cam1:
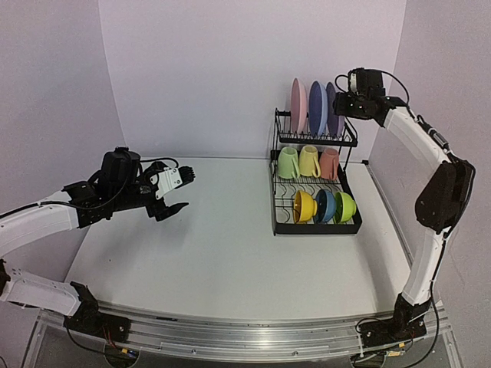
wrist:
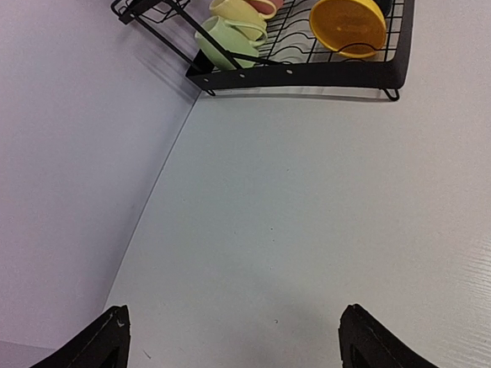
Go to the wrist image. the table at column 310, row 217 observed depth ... 14 in
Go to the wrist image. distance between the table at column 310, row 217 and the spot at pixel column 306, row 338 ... 6 in
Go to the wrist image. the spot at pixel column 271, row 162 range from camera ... 16 in
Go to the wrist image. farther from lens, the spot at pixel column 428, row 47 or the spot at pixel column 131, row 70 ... The spot at pixel column 131, row 70
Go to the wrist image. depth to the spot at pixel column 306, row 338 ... 11 in
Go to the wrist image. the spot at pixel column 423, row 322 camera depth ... 9 in
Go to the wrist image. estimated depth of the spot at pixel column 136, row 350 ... 17 in
